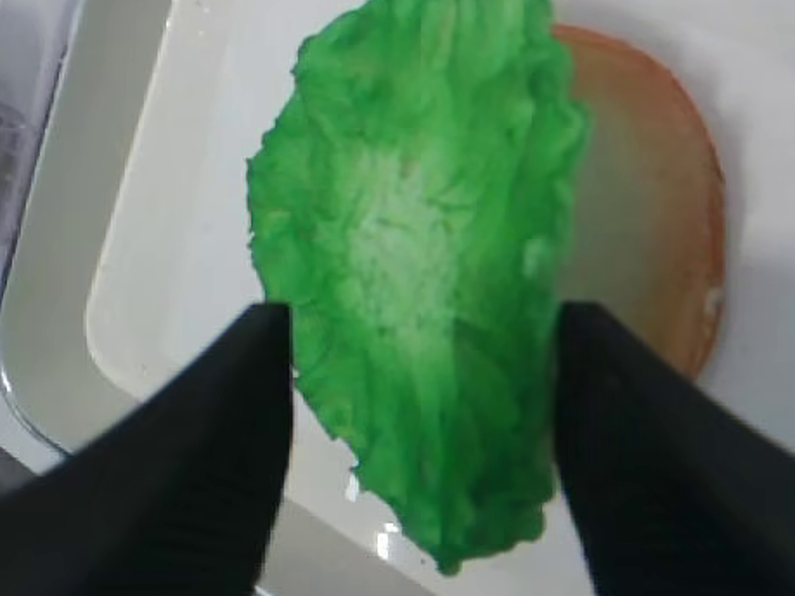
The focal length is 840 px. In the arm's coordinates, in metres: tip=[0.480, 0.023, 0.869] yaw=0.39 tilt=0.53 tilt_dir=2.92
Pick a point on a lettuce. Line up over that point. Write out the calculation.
Lettuce: pixel (411, 177)
Going straight down, the gripper lands at: (422, 358)
Offset right in the picture ≈ 0.001 m
Offset up in the picture ≈ 0.027 m
Picture right, in the arm's axes = (cos(yaw), sin(yaw)) = (cos(0.39), sin(0.39)) = (0.925, 0.380)
Picture up, in the arm's axes = (-sin(yaw), cos(yaw)) = (-0.380, 0.925)
Move = offset right × picture right + offset up × picture up = 0.001 × (0.925, 0.380) + 0.027 × (-0.380, 0.925) = (-0.009, 0.025) m
New position = tip + move = (0.480, 0.023) + (-0.009, 0.025) = (0.471, 0.048) m
Length of the move = √((-0.009)² + 0.025²) = 0.027 m
Lined up before moving (within 0.02 m)? 0.027 ≥ 0.02, so no
